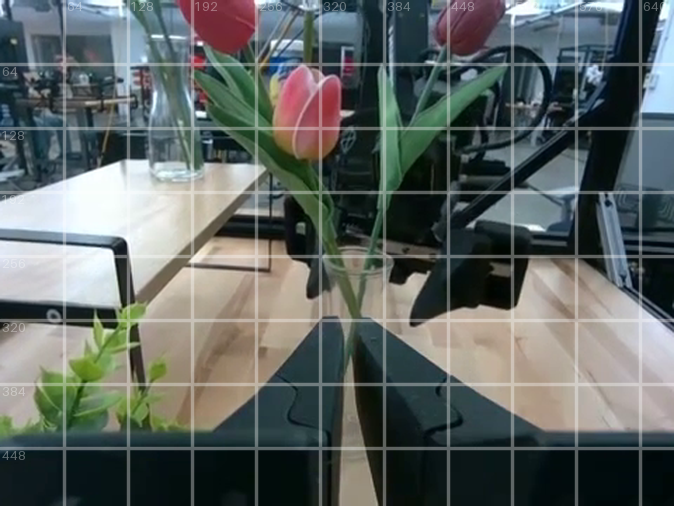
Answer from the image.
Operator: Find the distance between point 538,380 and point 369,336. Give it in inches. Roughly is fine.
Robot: 17 inches
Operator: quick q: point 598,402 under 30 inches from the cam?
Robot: Yes
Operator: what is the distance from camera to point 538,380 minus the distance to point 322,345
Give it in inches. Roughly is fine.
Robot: 15 inches
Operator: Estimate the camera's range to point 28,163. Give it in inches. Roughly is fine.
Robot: 135 inches
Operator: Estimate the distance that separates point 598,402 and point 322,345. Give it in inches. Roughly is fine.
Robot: 17 inches
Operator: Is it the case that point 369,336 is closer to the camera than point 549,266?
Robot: Yes
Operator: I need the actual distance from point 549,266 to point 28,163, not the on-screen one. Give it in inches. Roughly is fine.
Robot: 154 inches
